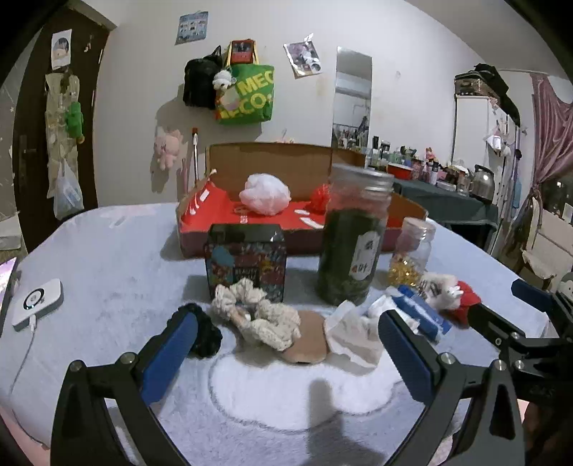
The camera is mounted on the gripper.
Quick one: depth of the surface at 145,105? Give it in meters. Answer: 0.991 m
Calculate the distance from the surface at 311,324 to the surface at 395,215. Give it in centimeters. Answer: 29.6 cm
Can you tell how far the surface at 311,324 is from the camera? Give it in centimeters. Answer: 16.5 cm
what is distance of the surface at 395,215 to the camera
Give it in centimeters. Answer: 36.5 cm
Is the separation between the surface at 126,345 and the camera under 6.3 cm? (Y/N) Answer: N
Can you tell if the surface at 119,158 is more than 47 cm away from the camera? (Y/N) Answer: Y
